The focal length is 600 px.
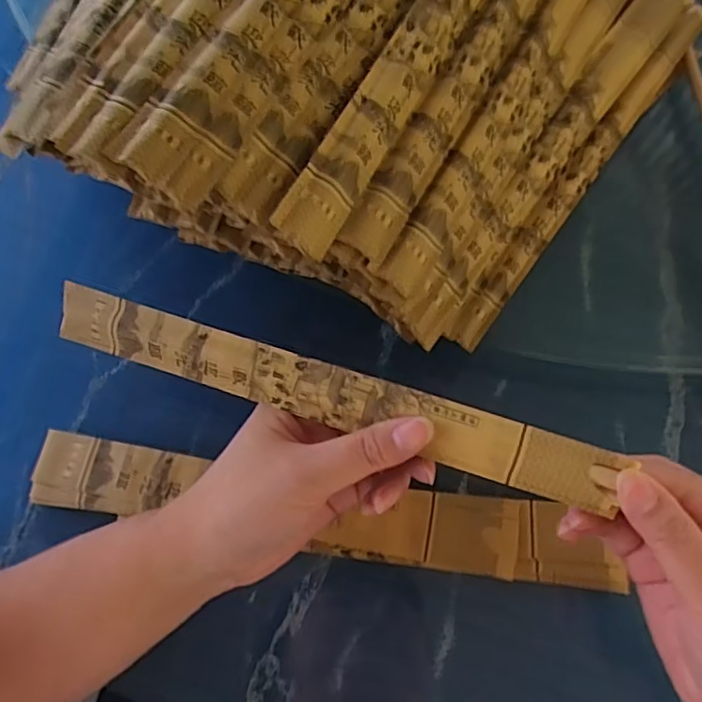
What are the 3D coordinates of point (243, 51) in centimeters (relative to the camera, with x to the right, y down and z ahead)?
(-4.7, -13.0, 26.1)

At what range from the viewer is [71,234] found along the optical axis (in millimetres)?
388

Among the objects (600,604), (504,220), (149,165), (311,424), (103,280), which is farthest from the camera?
(103,280)

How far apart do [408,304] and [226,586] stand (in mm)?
155

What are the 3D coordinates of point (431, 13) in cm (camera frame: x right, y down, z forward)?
(3.8, -16.0, 28.7)

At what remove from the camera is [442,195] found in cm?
28.9

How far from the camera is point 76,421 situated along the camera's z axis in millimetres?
349

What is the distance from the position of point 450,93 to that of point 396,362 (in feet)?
0.49

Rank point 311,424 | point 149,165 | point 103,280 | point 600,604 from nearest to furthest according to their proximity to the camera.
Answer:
1. point 149,165
2. point 311,424
3. point 600,604
4. point 103,280

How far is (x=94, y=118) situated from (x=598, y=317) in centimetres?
28.8

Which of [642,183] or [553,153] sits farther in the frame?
[642,183]

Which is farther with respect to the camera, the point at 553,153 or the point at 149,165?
the point at 553,153

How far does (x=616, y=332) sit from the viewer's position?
1.178 ft

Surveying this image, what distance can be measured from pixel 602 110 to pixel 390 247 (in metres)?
0.15

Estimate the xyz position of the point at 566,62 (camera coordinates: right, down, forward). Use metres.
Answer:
(0.117, -0.156, 0.326)

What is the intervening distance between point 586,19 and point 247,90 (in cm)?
20.2

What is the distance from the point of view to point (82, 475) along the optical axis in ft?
1.09

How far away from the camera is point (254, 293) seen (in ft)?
1.25

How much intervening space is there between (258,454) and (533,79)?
0.24 m

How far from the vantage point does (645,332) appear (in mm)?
357

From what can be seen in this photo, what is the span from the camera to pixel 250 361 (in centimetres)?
26.5

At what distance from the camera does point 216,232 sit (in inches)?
12.81

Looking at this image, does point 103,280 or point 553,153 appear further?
point 103,280
